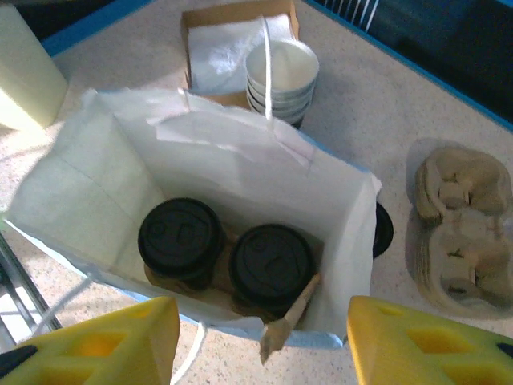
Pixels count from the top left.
### How far sideways must you move the gripper to be aligned with the paper bag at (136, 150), in cm? Leave out the unit. Positive means right.
-11.9

### how far do the fingers have to go forward to get to the paper bag
Give it in cm. Leave out the unit.
22.1

